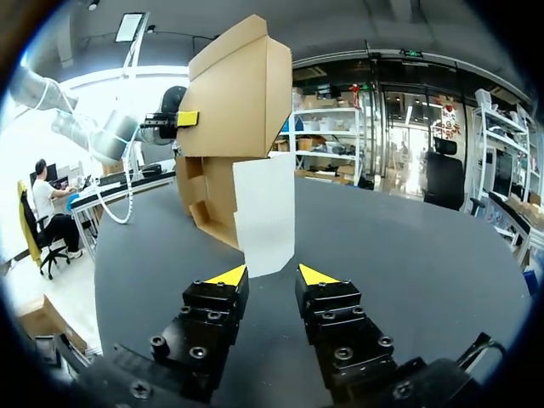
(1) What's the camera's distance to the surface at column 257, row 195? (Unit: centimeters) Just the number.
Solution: 17
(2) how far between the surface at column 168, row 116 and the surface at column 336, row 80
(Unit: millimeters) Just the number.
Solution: 4369
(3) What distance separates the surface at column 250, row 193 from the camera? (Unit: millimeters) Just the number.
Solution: 165
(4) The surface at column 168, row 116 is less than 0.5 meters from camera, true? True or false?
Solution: true
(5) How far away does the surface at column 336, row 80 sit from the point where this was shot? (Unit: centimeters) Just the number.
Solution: 326
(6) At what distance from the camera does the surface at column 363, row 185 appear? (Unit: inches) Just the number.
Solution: 95
